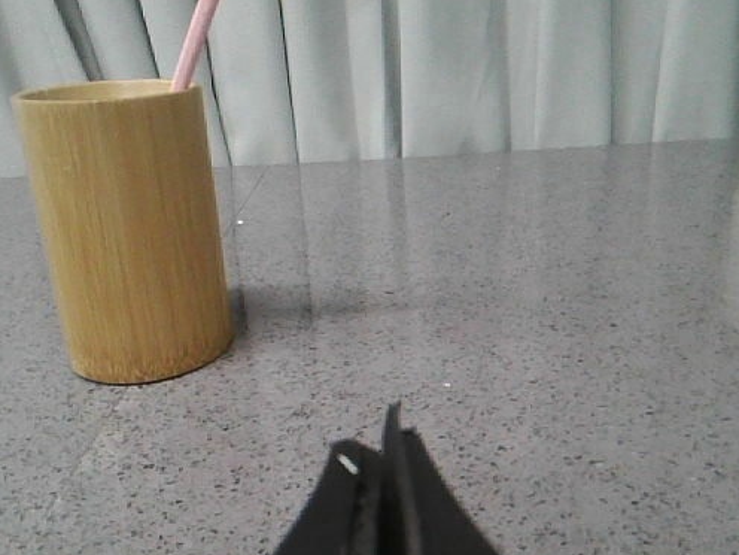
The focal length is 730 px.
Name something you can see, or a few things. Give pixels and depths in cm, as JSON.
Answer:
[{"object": "holder", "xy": [130, 227], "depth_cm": 31.7}, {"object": "chopstick", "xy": [204, 18], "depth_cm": 31.4}]

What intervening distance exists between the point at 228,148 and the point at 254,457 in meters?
0.527

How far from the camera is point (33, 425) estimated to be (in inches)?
12.43

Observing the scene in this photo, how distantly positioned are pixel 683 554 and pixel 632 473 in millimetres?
40

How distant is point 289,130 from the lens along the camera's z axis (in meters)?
0.752

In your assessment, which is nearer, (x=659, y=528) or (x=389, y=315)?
(x=659, y=528)

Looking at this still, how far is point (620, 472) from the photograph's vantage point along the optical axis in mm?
263

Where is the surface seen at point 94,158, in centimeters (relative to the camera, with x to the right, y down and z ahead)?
(-11.3, -4.9, 30.5)

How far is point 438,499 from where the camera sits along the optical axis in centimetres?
9.1

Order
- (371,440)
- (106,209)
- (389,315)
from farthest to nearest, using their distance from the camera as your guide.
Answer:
1. (389,315)
2. (106,209)
3. (371,440)

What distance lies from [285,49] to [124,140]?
452mm

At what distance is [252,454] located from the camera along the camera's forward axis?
28.6 cm

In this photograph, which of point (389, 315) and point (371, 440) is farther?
point (389, 315)

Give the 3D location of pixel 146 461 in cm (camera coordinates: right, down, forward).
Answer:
(-8.7, 7.2, 28.6)

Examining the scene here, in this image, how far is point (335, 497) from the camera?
0.092 metres

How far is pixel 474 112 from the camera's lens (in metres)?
0.743

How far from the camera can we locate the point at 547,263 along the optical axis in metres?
0.459

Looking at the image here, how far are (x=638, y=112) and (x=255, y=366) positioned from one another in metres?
0.546
